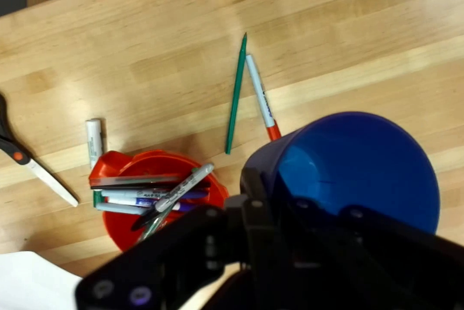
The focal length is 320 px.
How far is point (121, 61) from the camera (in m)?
0.392
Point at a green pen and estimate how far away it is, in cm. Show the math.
Pixel: (244, 42)
Opposite edges: (227, 153), (246, 32)
Size in pixels = √((246 − 227)² + (153 − 32)²) = 122 px
Actual size ≈ 14.7 cm
Depth = focal length × actual size / size in pixels = 320 × 14.7 / 122 = 38.6 cm
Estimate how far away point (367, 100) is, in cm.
38.6
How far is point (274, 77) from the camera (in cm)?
38.6
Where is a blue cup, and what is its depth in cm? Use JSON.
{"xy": [349, 160], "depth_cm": 20.4}
